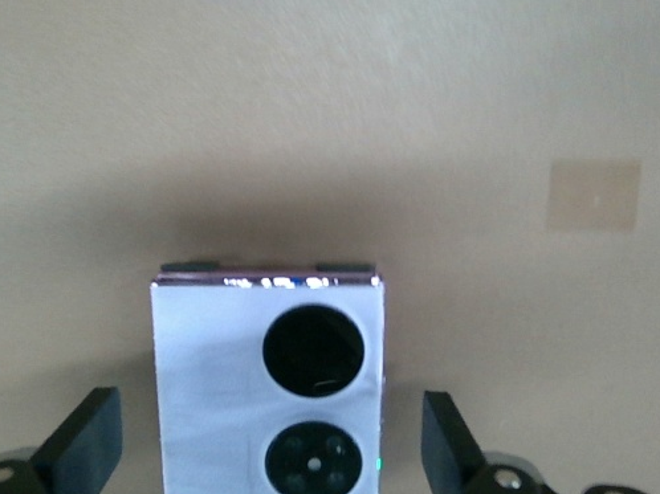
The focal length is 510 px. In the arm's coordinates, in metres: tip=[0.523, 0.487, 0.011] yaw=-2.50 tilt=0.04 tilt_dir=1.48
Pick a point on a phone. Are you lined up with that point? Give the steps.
Phone: at (214, 397)
Spot straight below the gripper: (275, 400)
Gap right in the picture ≈ -0.015 m
Gap up in the picture ≈ 0.012 m
Picture right, in the arm's axes = (cos(yaw), sin(yaw)) = (cos(-2.50), sin(-2.50)) = (-0.801, -0.598)
Picture up, in the arm's axes = (-sin(yaw), cos(yaw)) = (0.598, -0.801)
Move = gap right × picture right + gap up × picture up = -0.015 × (-0.801, -0.598) + 0.012 × (0.598, -0.801) = (0.019, -0.001) m
Target = tip + move = (0.523, 0.487) + (0.019, -0.001) = (0.542, 0.486) m
Distance to move = √(0.019² + (-0.001)²) = 0.019 m
Lined up (within 0.02 m)? 0.019 < 0.02, so yes
